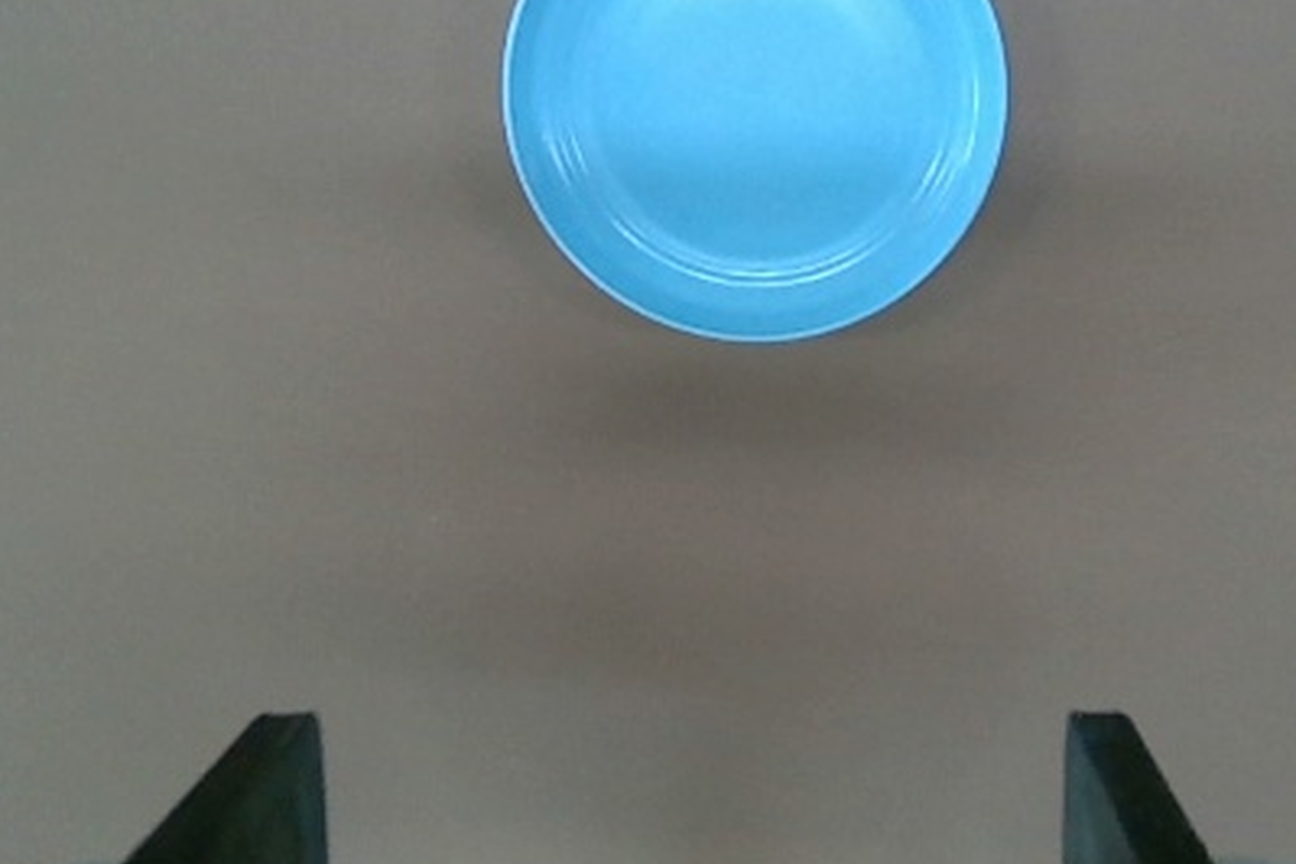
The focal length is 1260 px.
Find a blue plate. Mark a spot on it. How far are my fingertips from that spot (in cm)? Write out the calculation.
Where the fingertips would meet: at (697, 740), depth ≈ 16.4 cm
Blue plate: at (755, 53), depth ≈ 50.5 cm
Forward = object depth − fingertip depth = 50.5 − 16.4 = 34.1 cm
Right of the fingertips ≈ 0.2 cm
Down from the fingertips ≈ -14.7 cm
Distance = √(forward² + right² + down²) = √(34.1² + 0.2² + (-14.7)²) = 37.1 cm
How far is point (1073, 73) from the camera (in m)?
0.510
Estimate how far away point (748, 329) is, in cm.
51.6
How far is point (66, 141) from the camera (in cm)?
52.7
